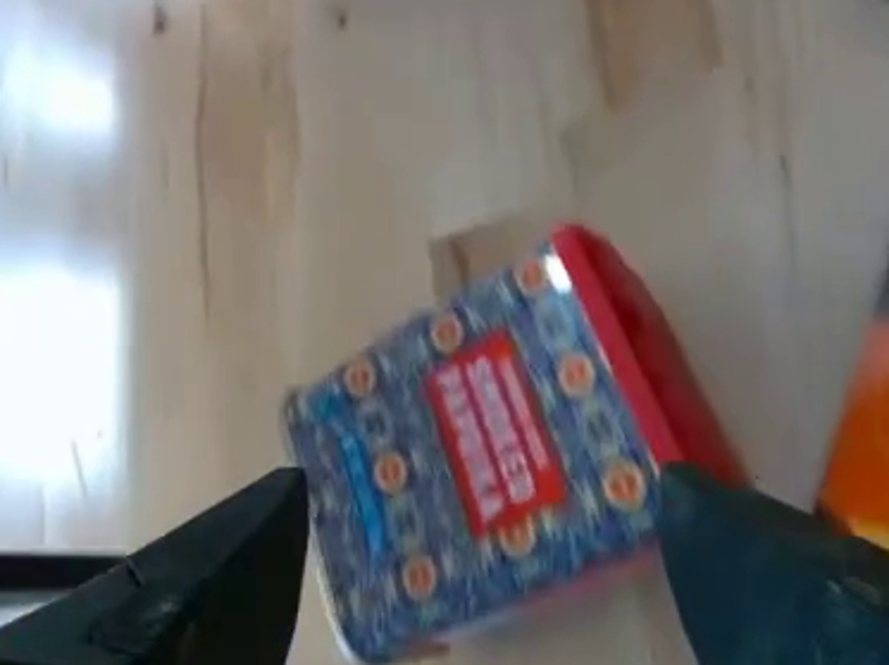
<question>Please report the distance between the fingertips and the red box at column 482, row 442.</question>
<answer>about 3.9cm</answer>
